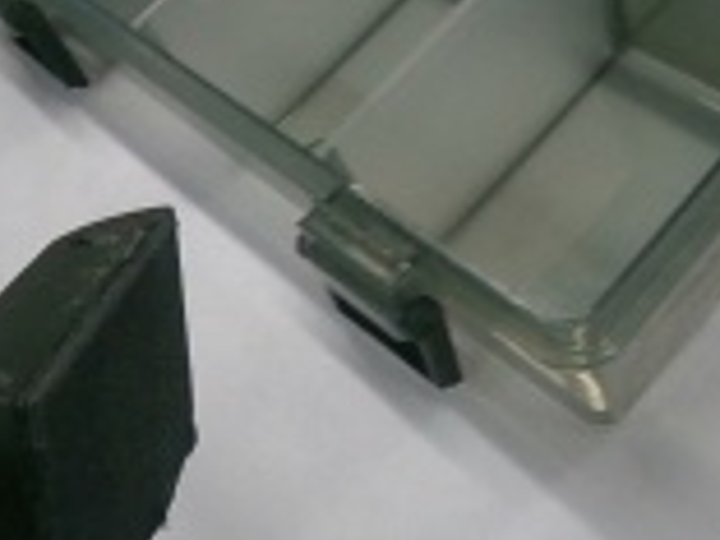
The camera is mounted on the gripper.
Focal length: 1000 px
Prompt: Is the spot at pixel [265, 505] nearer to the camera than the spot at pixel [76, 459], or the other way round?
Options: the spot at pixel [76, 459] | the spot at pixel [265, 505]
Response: the spot at pixel [76, 459]

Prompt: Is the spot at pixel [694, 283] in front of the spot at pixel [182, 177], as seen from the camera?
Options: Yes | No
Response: Yes

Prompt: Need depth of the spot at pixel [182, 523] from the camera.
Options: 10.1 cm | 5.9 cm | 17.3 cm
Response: 17.3 cm

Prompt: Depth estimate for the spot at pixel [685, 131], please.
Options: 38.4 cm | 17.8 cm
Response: 17.8 cm

